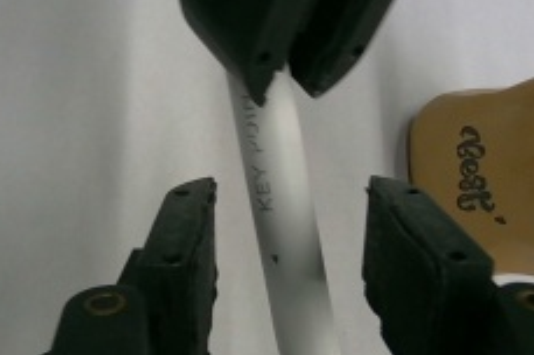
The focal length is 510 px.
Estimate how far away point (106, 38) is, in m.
0.156
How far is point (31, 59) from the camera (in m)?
0.142
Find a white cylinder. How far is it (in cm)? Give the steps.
Location: (269, 124)
Edge pixels: (267, 275), (322, 265)
Apparent size = √((322 − 267)² + (275 − 265)²) = 56 px
True size ≈ 1.1 cm
Distance from the camera = focal length × true size ÷ apparent size = 510 × 1.1 ÷ 56 = 10.0 cm
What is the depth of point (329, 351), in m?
0.103
